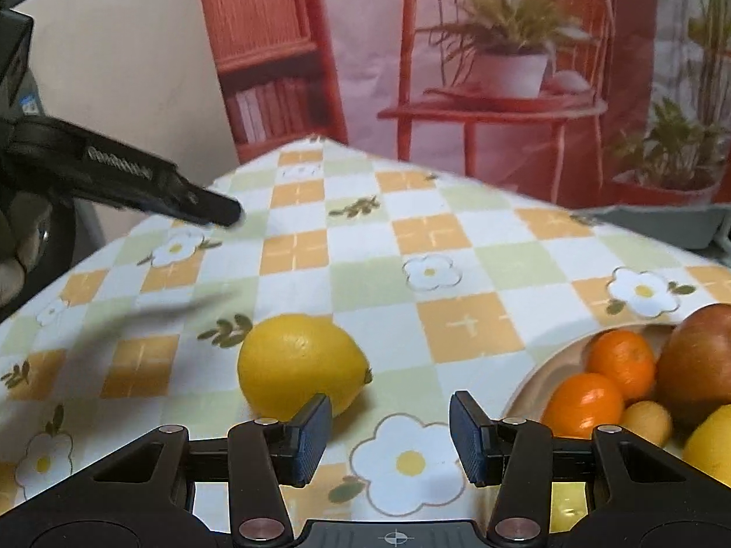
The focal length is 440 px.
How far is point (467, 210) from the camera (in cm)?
37.0
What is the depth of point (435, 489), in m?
0.184
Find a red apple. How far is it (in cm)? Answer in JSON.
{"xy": [713, 355], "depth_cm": 15.5}
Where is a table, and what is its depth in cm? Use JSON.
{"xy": [469, 271], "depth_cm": 30.3}
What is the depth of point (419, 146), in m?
0.784
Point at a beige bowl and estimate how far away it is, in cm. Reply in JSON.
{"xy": [534, 388], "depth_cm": 19.4}
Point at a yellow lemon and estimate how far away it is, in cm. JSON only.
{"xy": [300, 368], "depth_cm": 18.8}
